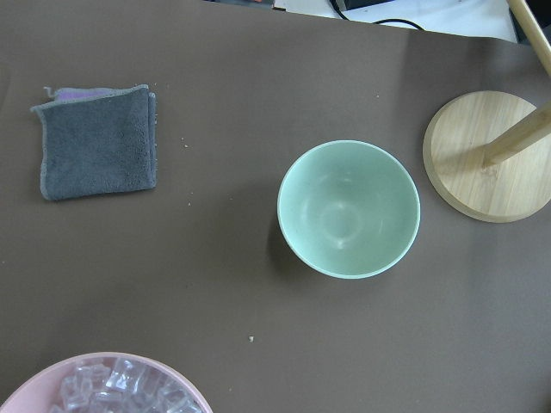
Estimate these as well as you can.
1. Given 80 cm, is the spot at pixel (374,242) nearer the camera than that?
Yes
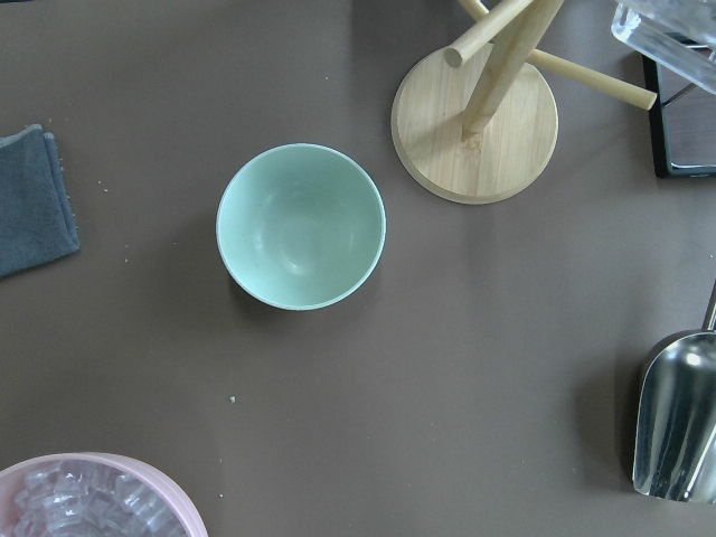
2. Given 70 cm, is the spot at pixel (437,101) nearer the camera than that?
Yes
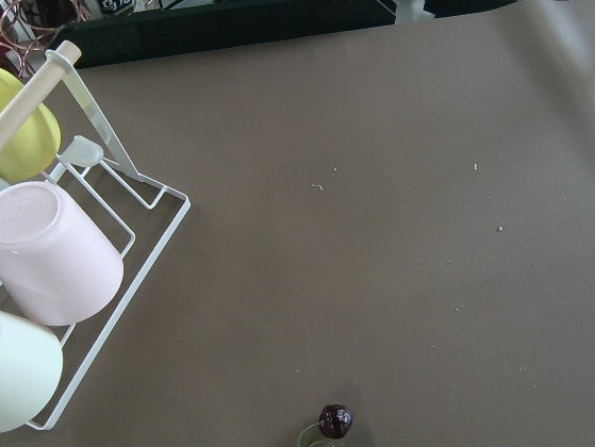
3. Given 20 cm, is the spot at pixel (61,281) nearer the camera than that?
No
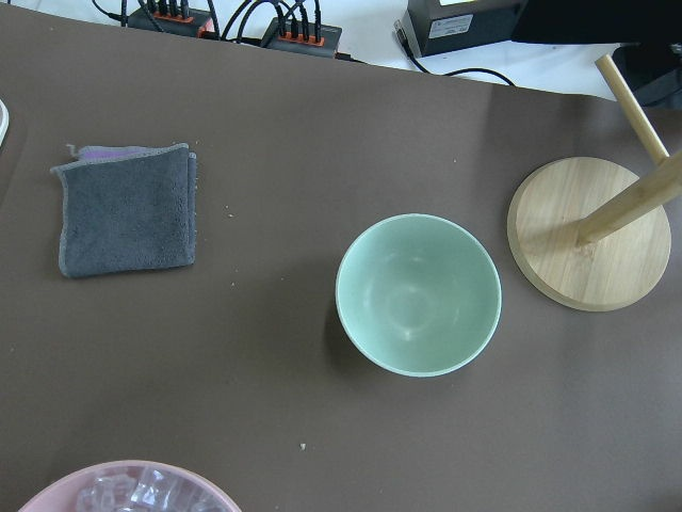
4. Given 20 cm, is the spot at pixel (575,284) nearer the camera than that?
No
